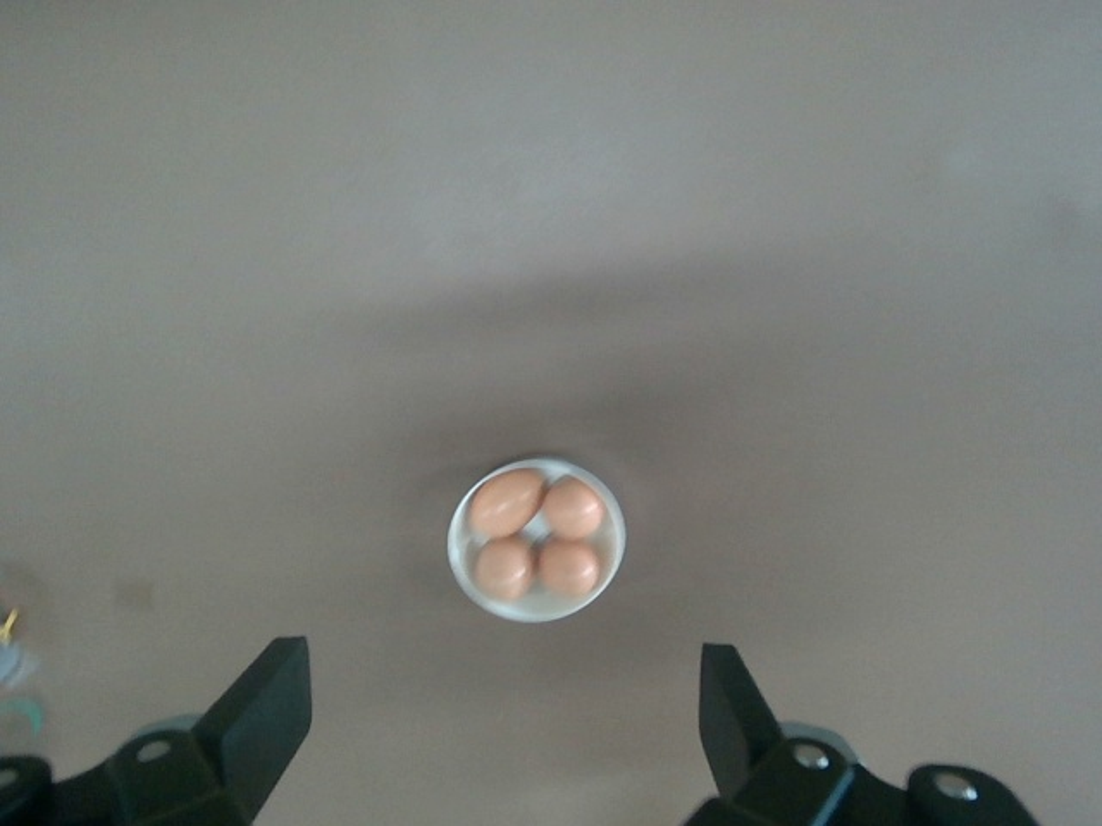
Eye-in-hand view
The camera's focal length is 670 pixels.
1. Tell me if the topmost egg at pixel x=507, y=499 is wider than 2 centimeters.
yes
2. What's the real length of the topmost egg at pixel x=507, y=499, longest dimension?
6 centimeters
